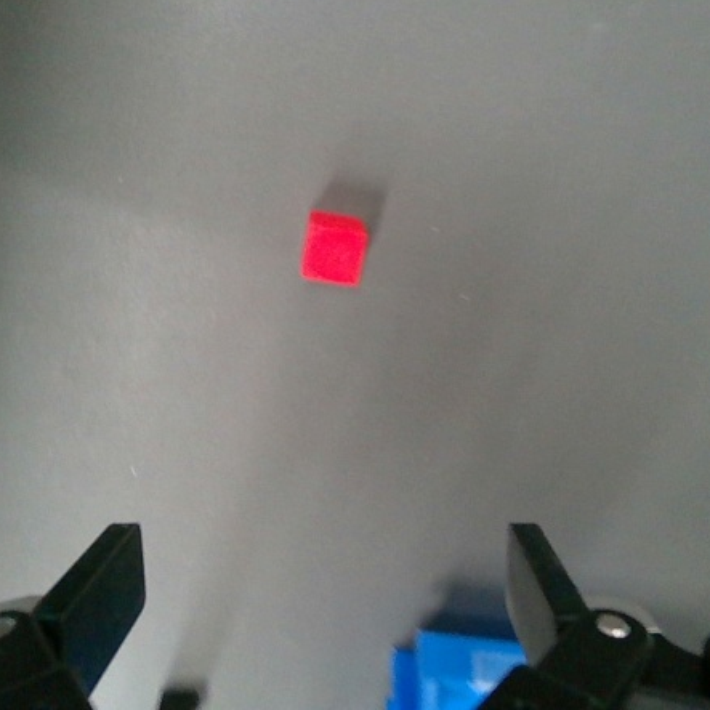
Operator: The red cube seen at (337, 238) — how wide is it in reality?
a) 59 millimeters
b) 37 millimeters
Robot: b) 37 millimeters
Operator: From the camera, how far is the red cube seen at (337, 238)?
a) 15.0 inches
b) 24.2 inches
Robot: a) 15.0 inches
